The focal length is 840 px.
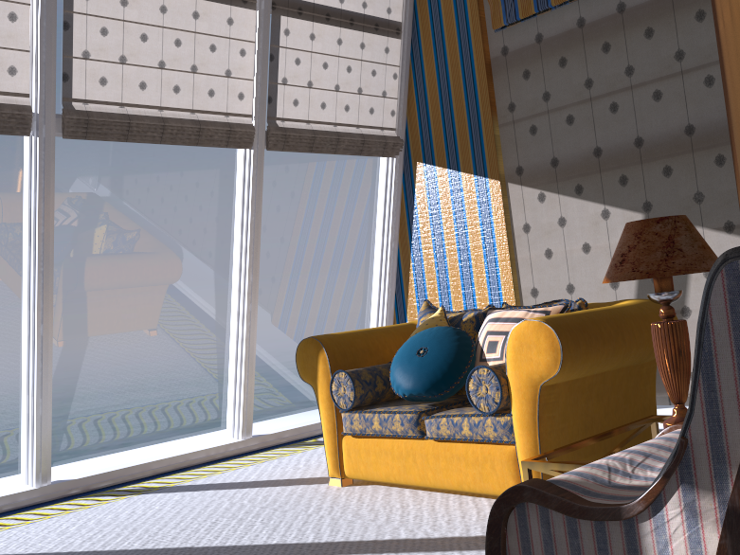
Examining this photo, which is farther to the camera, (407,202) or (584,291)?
(407,202)

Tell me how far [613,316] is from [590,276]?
6.79 ft

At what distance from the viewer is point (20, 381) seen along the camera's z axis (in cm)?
2571

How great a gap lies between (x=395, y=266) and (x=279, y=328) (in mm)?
23848

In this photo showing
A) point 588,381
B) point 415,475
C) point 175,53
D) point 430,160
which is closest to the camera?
point 588,381

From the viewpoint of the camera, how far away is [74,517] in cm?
457

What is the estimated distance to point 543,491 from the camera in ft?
5.91

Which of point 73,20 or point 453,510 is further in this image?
point 73,20

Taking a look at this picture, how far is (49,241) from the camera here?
5.01 m

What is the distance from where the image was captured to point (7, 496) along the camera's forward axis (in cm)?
505

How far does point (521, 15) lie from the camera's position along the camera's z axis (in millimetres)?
5970

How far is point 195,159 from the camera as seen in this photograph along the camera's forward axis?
96.5ft

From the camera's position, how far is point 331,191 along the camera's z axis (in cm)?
3169

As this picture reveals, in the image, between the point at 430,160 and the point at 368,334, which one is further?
the point at 430,160

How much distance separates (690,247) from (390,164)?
4164mm

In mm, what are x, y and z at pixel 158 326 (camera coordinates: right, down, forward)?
(-7031, 1621, 28185)

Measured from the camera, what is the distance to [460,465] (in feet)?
12.7

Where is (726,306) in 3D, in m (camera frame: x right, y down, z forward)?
(0.64, 0.05, 1.50)

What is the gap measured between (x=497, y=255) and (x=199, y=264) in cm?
2380

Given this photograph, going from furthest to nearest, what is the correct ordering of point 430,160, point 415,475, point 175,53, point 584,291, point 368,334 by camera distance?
1. point 430,160
2. point 584,291
3. point 175,53
4. point 368,334
5. point 415,475

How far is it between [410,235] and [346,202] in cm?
2516

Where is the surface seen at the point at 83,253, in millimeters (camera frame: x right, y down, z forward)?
(-9096, -773, 26916)

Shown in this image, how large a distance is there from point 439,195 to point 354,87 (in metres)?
1.08
